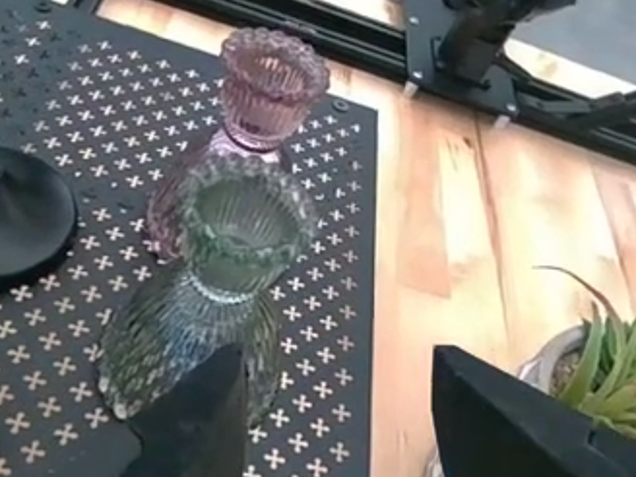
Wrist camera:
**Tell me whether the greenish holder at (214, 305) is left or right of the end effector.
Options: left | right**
left

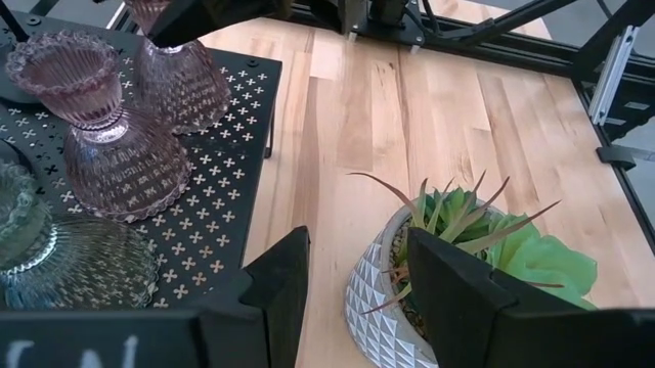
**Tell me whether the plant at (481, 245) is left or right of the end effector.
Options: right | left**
right

